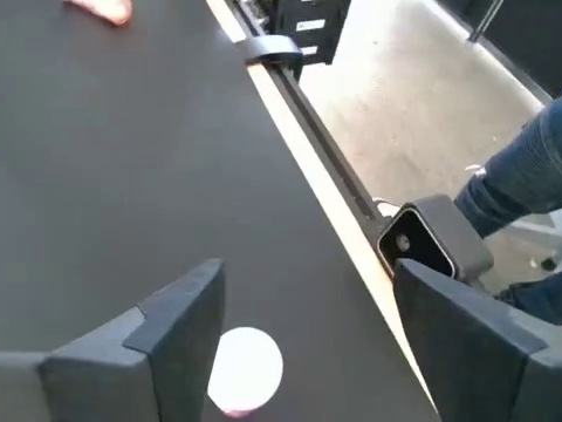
### Which has the larger depth value, the white cap located at (244, 369) or pixel (118, 198)?
pixel (118, 198)

### What's the distance to pixel (185, 229) from the camera position (m)? Digits only.
0.230

### Depth to pixel (499, 213), please. (in m) Digits only.
0.972

### what is distance of pixel (275, 55) to the camera
(in m) Digits only.
0.327

